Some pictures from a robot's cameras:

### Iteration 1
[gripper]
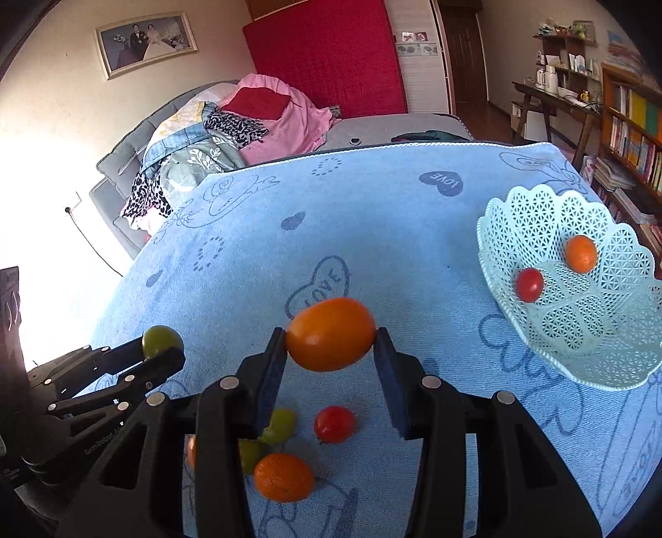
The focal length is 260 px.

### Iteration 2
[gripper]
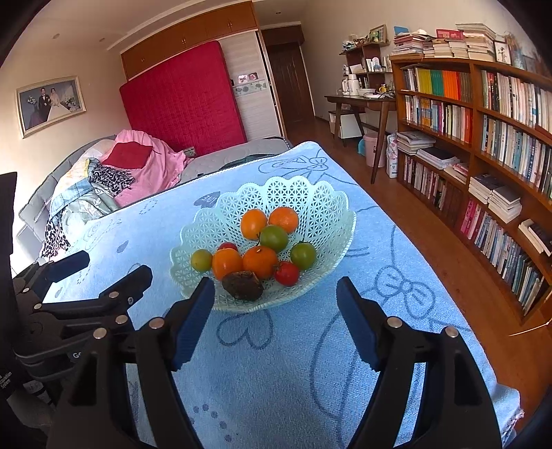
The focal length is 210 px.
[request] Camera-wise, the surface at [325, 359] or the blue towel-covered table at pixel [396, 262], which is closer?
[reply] the surface at [325, 359]
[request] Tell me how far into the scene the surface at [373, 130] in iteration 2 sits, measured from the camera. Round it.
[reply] 220 cm
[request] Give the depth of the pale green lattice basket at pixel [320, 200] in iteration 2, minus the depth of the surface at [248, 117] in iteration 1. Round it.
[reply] -112 cm
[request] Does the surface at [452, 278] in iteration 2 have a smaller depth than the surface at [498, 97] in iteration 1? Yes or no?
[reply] yes
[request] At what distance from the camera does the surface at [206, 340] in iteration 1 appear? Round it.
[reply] 23 cm
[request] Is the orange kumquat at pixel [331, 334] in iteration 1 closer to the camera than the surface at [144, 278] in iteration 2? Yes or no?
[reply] yes
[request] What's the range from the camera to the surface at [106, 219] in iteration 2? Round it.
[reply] 52 cm
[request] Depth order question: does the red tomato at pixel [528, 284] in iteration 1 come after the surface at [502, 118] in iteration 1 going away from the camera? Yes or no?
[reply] no
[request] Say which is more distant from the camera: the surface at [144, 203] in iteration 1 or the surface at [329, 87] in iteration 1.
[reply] the surface at [329, 87] in iteration 1
